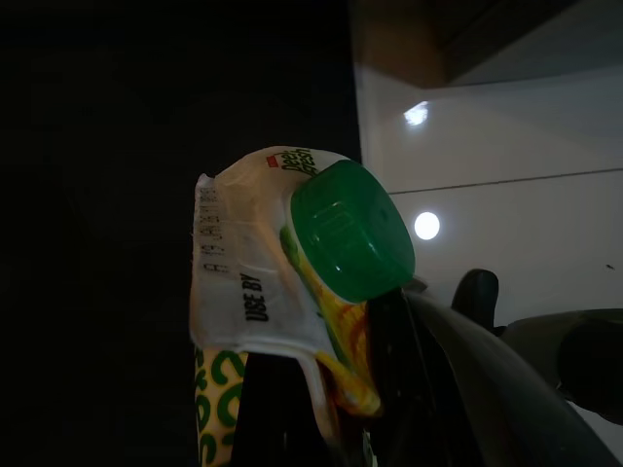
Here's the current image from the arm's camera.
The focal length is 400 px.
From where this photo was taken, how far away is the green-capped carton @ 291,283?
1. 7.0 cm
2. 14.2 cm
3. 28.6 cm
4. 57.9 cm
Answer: 1
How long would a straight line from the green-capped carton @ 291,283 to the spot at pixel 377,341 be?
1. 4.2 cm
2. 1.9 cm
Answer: 2
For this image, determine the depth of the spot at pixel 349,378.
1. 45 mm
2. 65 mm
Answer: 2
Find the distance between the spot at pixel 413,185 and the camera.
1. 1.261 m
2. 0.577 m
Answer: 2
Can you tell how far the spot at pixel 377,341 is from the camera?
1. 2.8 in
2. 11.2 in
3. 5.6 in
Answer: 1
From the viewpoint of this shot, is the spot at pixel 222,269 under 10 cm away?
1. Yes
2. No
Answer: 1
